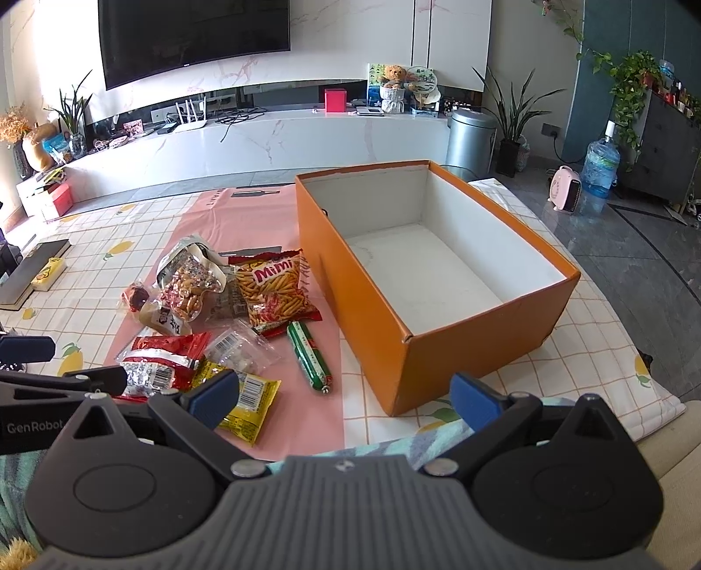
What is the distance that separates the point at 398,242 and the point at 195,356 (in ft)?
1.099

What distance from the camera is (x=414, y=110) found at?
1667mm

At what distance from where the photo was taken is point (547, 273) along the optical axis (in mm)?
311

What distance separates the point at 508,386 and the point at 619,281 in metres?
1.342

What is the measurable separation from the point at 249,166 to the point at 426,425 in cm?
177.4

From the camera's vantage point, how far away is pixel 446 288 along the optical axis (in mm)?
420

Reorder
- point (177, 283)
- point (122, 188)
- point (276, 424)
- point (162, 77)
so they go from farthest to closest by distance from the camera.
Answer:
point (122, 188), point (162, 77), point (177, 283), point (276, 424)

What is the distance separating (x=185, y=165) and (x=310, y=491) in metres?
2.005

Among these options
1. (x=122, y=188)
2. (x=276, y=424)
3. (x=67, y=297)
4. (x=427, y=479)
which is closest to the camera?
(x=427, y=479)

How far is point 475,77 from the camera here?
160.2 centimetres

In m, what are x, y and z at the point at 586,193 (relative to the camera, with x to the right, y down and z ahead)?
(1.701, -0.730, 1.797)

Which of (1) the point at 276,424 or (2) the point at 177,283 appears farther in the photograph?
(2) the point at 177,283

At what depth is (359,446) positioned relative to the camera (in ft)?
0.868

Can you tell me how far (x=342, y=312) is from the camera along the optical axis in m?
0.345

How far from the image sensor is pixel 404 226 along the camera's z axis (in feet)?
1.728

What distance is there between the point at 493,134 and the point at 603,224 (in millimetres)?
866

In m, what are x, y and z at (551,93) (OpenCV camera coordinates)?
(1.361, -1.350, 1.561)

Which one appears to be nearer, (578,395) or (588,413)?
(588,413)

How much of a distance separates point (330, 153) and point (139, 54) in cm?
136.4

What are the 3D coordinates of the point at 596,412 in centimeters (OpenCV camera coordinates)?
(7.0, 3.3, 6.8)

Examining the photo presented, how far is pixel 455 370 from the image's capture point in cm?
27.4

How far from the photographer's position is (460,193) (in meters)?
0.422

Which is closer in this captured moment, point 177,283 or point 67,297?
point 177,283
